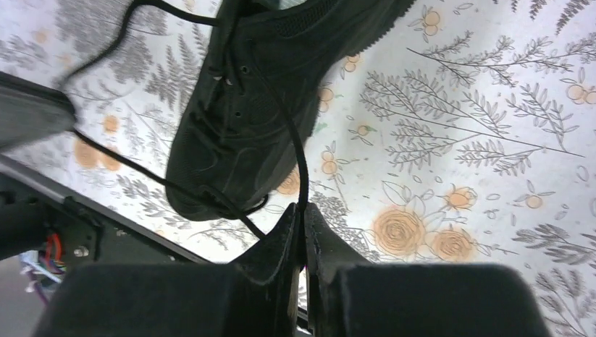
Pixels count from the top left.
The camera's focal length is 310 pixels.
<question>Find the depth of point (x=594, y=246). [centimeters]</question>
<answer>20.8 centimetres</answer>
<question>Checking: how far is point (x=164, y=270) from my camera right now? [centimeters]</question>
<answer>3.4 centimetres</answer>
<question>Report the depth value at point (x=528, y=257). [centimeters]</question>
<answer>22.4 centimetres</answer>
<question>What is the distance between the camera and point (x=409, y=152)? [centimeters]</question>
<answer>24.2 centimetres</answer>
